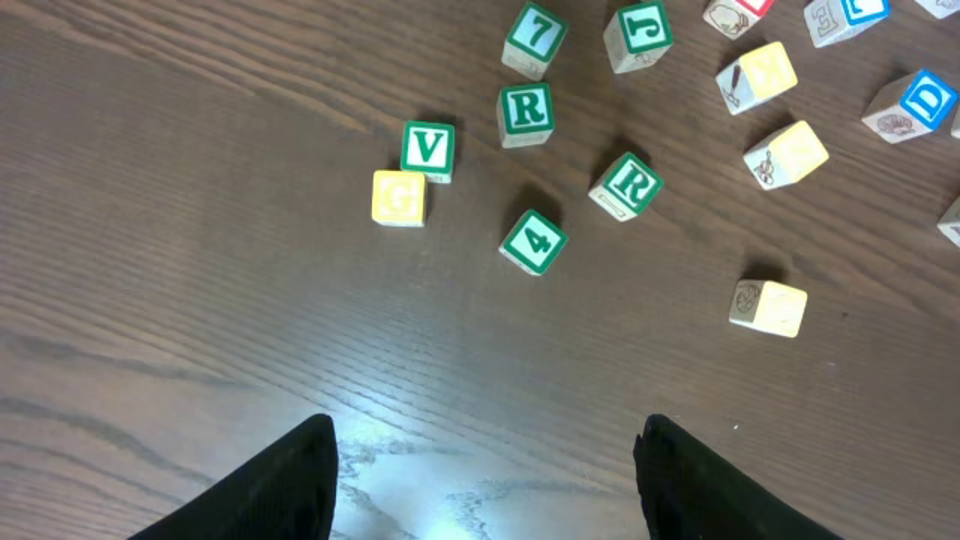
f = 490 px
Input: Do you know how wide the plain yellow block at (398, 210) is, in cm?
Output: 3.1 cm
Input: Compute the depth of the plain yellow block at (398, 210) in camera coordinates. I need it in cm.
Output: 29.1 cm
